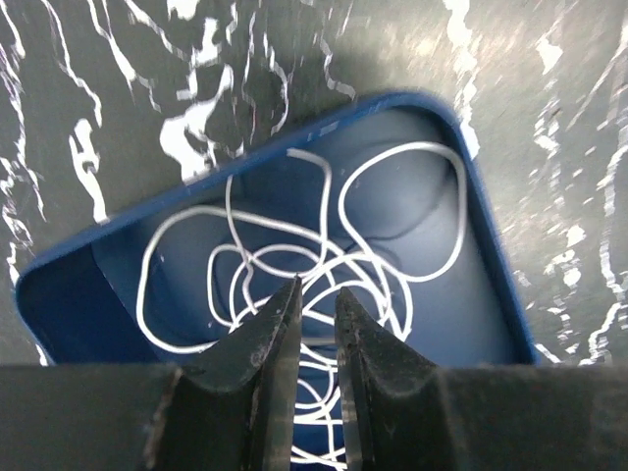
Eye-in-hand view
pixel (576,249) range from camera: 0.20m
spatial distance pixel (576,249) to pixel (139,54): 0.22m
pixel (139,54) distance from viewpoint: 0.19m
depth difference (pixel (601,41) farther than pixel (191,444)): 0.13m
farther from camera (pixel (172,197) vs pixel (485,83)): pixel (485,83)
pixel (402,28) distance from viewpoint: 0.18m
